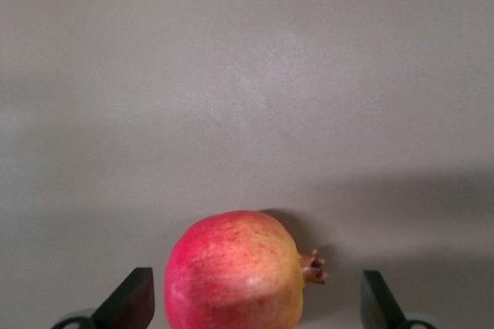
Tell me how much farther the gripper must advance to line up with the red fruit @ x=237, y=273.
approx. 7 millimeters

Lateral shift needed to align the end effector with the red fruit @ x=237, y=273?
left by 11 millimeters

